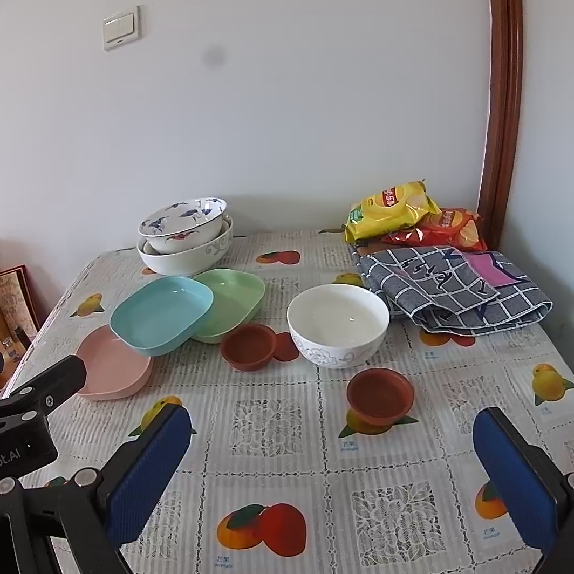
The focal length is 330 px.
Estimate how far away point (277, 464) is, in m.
0.31
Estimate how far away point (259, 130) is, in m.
0.60
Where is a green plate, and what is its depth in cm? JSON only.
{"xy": [240, 292], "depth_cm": 52.2}
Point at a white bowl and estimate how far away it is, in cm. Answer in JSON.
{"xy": [339, 323], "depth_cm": 43.5}
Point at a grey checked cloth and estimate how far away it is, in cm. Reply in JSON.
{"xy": [456, 292], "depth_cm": 48.4}
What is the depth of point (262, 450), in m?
0.32
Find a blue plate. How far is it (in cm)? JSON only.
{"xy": [156, 319], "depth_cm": 43.4}
